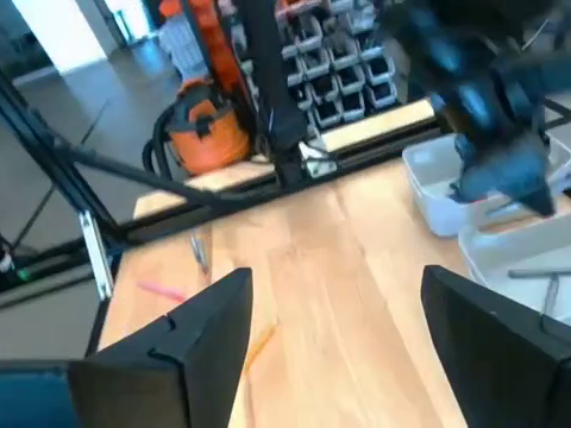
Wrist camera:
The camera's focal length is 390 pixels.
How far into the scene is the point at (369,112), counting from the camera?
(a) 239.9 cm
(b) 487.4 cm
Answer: (a) 239.9 cm
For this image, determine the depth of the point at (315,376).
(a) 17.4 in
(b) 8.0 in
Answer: (a) 17.4 in
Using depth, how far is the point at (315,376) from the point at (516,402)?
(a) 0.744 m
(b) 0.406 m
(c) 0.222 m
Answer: (b) 0.406 m
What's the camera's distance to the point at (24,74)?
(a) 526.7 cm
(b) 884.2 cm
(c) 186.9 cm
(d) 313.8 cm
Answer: (a) 526.7 cm
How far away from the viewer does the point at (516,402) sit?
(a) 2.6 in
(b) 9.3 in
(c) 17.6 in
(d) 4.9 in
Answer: (a) 2.6 in
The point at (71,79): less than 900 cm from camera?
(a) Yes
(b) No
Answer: (a) Yes
